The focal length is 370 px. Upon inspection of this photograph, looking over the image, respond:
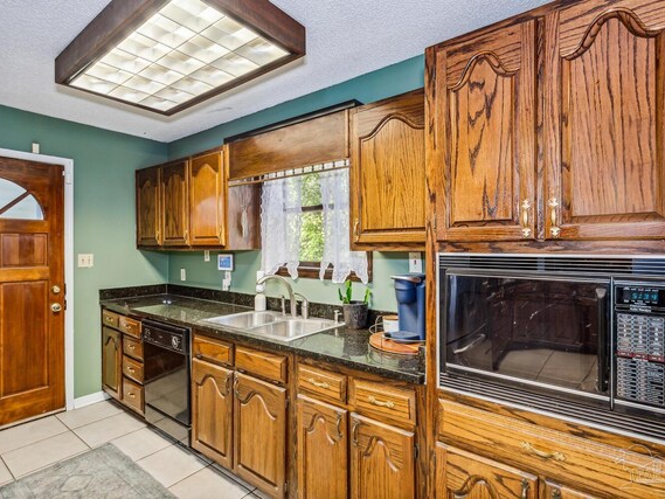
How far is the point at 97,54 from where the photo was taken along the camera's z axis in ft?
5.92

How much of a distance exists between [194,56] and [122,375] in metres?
2.59

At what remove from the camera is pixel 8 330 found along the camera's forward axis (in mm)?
2913

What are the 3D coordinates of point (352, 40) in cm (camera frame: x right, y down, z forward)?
(10, -109, 195)

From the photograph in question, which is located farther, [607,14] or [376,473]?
[376,473]

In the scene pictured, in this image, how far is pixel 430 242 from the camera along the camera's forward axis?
1485 mm

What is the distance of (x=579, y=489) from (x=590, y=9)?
1485 millimetres

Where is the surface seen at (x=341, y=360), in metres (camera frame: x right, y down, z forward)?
(0.04, 0.50, 1.68)

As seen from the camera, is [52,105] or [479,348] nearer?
[479,348]

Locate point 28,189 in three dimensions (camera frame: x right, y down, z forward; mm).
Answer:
(-2448, -480, 3000)

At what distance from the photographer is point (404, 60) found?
7.10 ft

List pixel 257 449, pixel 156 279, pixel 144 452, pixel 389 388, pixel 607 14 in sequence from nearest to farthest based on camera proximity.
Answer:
pixel 607 14 → pixel 389 388 → pixel 257 449 → pixel 144 452 → pixel 156 279

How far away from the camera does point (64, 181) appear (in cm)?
318

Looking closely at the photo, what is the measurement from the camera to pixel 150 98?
97.8 inches

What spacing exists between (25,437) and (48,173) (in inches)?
81.1

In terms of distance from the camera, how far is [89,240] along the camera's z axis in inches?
132

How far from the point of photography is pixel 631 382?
1.07m

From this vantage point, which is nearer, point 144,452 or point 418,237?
point 418,237

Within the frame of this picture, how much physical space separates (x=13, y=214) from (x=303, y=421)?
2829mm

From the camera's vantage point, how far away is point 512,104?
50.9 inches

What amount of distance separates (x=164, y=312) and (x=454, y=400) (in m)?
2.22

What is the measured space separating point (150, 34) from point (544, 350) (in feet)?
6.89

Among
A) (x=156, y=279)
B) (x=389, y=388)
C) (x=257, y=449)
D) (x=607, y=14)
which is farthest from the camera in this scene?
(x=156, y=279)
